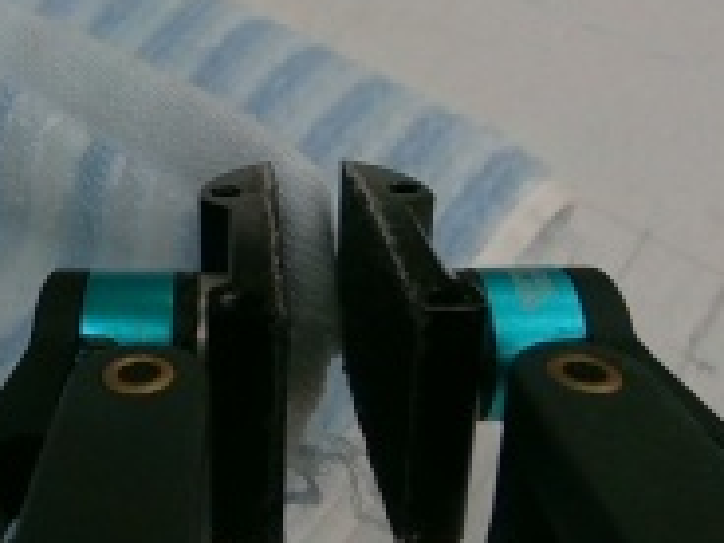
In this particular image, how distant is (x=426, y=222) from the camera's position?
98 mm

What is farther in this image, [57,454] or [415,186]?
[415,186]

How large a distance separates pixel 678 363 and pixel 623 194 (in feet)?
0.147

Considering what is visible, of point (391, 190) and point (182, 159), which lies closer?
point (391, 190)

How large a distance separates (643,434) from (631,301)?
0.452ft

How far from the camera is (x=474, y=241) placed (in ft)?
0.571

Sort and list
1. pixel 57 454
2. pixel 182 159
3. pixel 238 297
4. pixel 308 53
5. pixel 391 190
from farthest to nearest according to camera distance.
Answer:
1. pixel 308 53
2. pixel 182 159
3. pixel 391 190
4. pixel 238 297
5. pixel 57 454

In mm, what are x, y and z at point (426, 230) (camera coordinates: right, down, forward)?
(7, -5, 97)

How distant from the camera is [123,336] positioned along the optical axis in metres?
0.077

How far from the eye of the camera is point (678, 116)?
0.232 m

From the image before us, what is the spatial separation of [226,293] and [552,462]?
0.031 meters

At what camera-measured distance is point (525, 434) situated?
0.071 metres

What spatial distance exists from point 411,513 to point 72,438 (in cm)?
3.7

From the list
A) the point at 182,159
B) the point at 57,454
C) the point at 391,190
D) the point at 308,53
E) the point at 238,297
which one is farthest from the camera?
the point at 308,53

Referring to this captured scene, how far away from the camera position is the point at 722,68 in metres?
0.243

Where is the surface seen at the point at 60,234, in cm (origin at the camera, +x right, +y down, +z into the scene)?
(-5.1, -0.6, 14.0)

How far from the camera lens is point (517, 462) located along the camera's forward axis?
2.85 inches

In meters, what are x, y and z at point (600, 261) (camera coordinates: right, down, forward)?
(0.052, -0.003, 0.204)

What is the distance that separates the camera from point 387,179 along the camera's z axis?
0.339 ft

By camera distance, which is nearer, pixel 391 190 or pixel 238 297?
pixel 238 297

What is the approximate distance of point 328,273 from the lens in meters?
0.111

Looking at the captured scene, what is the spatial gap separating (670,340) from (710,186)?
4.6cm

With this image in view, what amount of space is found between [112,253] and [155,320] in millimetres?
63
